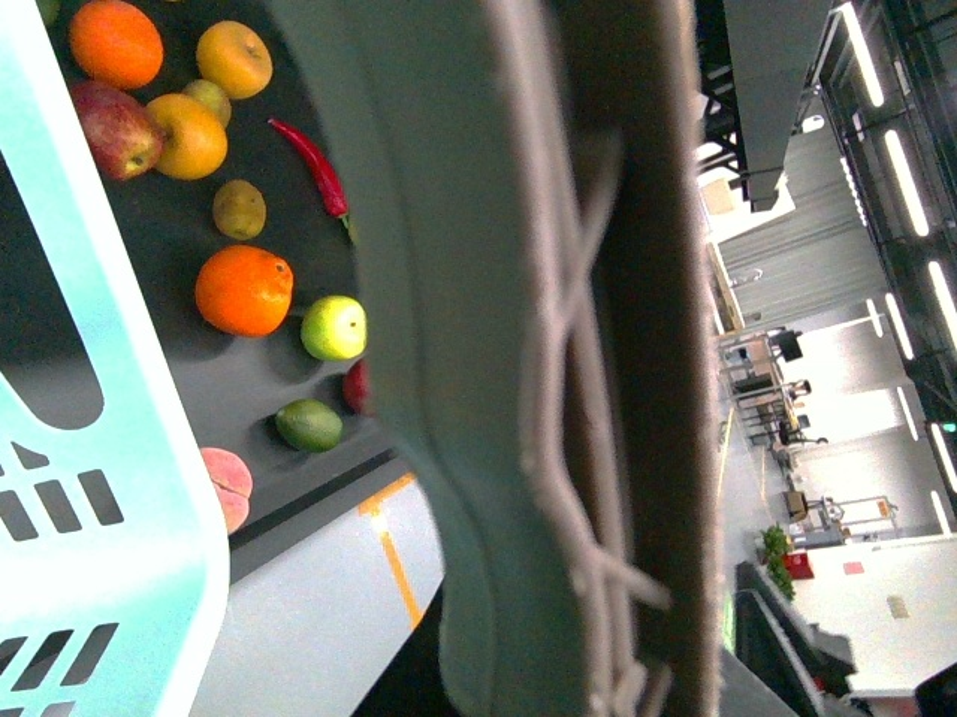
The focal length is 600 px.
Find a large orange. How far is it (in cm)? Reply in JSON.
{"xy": [244, 284], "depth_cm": 57.2}
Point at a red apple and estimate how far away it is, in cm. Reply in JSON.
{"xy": [124, 138], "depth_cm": 50.6}
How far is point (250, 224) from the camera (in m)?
0.64
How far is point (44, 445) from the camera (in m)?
0.21
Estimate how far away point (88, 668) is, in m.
0.21
